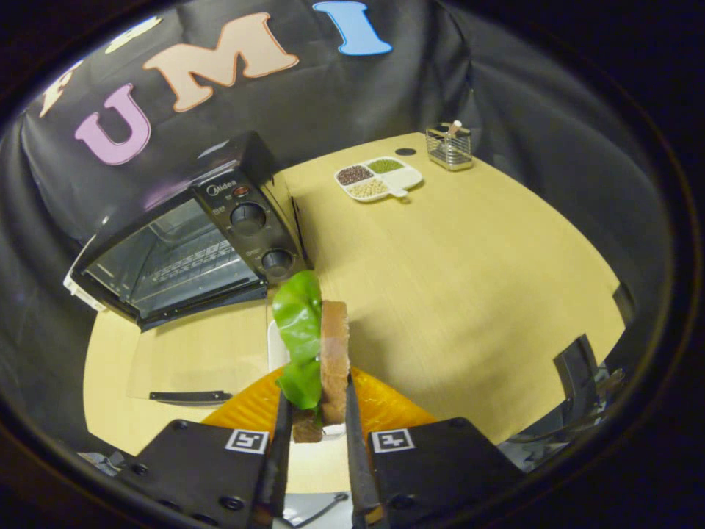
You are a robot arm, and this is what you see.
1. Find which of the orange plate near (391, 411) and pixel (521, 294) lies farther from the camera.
pixel (521, 294)
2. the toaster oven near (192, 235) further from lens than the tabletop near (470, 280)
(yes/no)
yes
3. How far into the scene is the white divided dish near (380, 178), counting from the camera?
~443 millimetres
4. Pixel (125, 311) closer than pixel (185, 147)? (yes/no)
yes
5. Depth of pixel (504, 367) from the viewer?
~180 millimetres
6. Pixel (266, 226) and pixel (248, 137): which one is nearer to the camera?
pixel (266, 226)
